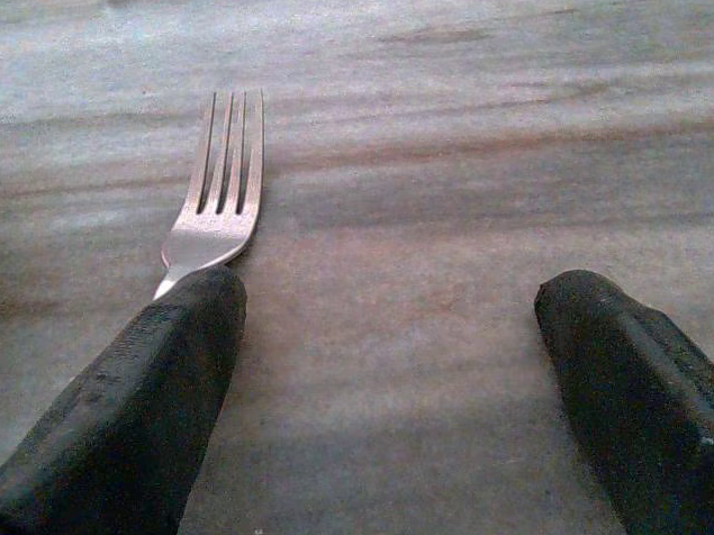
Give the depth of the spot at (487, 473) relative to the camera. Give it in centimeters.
About 7.9 centimeters.
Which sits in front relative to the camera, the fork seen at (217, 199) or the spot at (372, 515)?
The spot at (372, 515), it seems.
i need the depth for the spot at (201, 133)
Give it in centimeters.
Estimated at 13.9 centimeters.
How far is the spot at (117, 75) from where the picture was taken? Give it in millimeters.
Around 169 millimeters.
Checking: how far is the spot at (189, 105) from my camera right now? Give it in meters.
Approximately 0.152 meters.
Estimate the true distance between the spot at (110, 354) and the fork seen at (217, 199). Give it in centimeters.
Looks like 6.6 centimeters.
